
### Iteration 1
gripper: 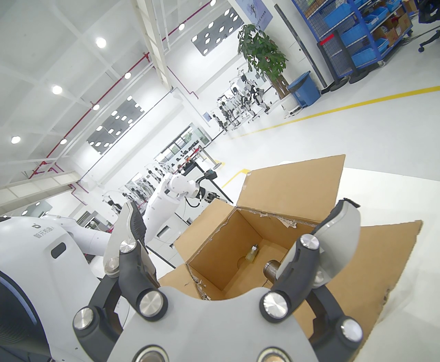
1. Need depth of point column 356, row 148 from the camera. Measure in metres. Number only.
1.54
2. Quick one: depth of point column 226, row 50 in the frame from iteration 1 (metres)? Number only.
5.69

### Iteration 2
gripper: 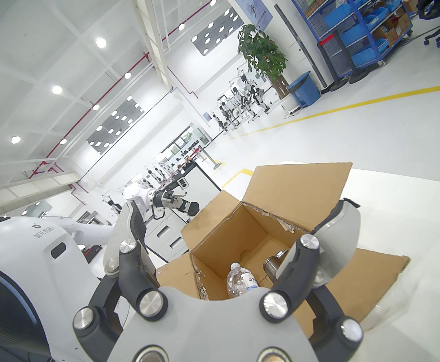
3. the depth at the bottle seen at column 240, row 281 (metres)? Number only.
0.43
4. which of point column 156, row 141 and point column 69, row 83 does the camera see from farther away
point column 156, row 141
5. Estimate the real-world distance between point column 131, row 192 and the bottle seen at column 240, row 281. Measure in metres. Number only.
0.47

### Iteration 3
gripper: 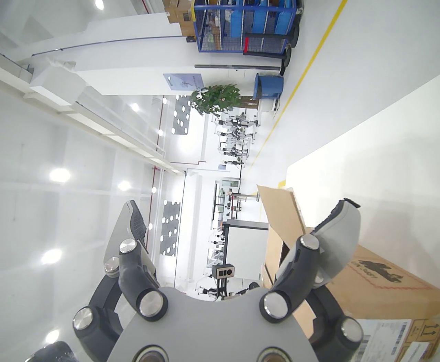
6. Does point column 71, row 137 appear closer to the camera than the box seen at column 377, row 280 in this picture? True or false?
False
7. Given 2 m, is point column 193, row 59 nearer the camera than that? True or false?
False
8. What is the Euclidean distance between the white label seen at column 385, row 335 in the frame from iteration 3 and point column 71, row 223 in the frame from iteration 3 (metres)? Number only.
5.20
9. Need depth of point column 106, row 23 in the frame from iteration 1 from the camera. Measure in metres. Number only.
3.50

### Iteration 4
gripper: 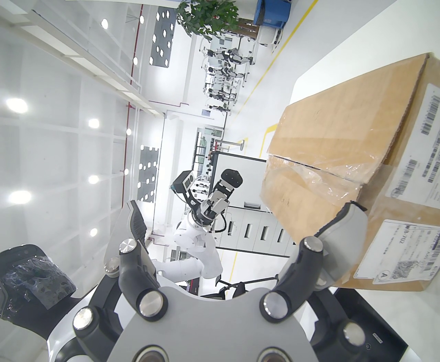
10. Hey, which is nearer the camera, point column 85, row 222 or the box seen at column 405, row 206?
box seen at column 405, row 206
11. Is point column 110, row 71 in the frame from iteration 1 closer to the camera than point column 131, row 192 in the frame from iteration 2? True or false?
False
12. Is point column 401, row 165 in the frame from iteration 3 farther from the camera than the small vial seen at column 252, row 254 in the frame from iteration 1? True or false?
False
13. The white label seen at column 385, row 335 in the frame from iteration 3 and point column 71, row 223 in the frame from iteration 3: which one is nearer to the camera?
white label seen at column 385, row 335 in the frame from iteration 3
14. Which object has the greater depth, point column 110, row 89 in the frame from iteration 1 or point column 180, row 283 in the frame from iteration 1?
point column 110, row 89 in the frame from iteration 1
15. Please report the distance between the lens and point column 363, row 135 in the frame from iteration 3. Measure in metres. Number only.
0.35
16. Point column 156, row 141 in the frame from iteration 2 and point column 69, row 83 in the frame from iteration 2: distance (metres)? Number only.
2.64
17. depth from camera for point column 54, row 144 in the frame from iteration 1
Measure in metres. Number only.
5.05
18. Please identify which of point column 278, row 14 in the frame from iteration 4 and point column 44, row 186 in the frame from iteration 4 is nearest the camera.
point column 278, row 14 in the frame from iteration 4
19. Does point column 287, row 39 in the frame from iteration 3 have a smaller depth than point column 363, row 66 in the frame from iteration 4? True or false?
False
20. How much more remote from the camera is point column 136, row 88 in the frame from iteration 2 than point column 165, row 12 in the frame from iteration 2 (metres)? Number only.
1.25
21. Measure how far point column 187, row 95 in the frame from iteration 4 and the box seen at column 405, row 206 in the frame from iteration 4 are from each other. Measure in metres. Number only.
6.44
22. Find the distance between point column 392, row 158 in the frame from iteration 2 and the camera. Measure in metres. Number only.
1.20
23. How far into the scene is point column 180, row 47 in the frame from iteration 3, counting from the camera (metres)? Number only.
2.65
